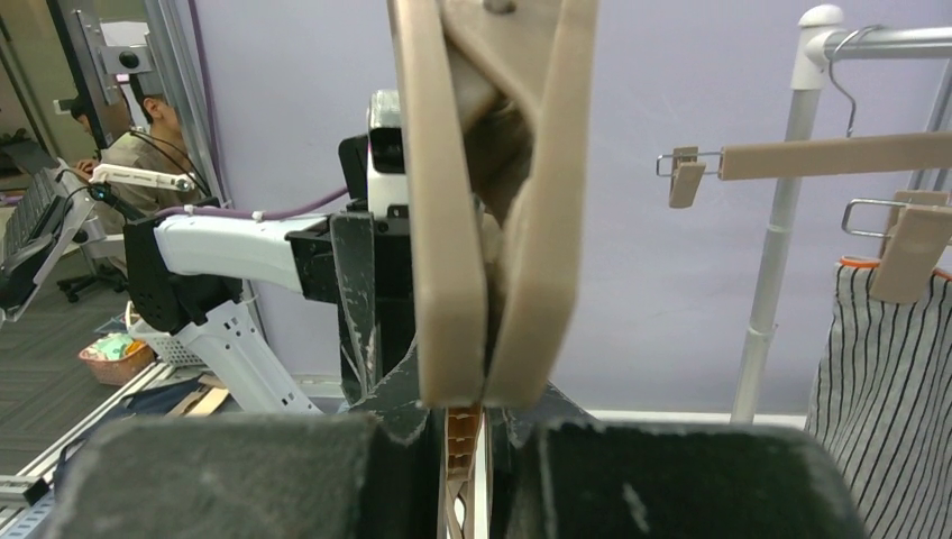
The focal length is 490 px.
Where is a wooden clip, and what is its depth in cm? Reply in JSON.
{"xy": [923, 229], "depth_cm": 23.2}
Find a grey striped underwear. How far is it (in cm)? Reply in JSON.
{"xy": [880, 399], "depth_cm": 27.1}
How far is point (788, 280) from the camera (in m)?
0.72
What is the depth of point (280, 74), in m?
0.70
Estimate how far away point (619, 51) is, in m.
0.62
